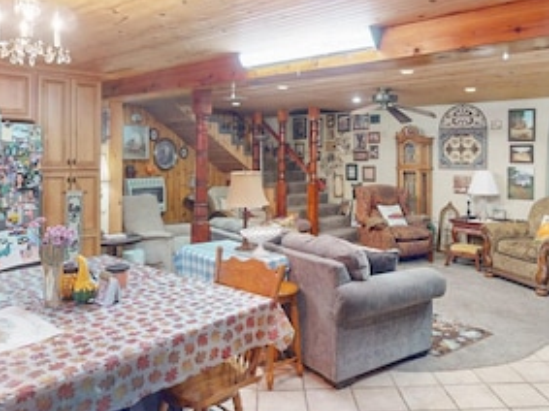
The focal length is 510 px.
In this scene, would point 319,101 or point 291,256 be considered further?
point 319,101

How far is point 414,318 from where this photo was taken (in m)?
3.58

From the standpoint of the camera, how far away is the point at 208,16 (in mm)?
2774

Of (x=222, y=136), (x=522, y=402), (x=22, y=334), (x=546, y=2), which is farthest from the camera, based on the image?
(x=222, y=136)

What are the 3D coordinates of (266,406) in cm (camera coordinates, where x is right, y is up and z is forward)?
(-3, -118, 308)

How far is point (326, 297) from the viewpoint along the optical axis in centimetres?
322

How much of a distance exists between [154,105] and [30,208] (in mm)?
4175

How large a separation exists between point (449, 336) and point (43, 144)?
12.2 feet

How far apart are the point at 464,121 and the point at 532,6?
486 cm

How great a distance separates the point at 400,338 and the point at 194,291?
175 centimetres

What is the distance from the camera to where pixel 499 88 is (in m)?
5.47

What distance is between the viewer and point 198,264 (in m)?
4.10

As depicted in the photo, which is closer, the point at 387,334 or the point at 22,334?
the point at 22,334

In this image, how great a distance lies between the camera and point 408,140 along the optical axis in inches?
299

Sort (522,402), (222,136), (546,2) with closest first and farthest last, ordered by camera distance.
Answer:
1. (546,2)
2. (522,402)
3. (222,136)

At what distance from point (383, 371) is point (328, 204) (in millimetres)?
5431

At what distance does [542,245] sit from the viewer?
517 cm

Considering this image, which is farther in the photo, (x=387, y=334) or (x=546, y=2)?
(x=387, y=334)

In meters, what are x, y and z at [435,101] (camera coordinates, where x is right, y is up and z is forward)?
(2.22, 1.43, 6.72)

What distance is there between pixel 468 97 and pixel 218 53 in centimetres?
393

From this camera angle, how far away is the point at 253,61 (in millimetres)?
3828

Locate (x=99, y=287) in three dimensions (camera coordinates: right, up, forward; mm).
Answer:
(-750, -351, 2284)

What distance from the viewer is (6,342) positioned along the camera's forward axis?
5.90ft
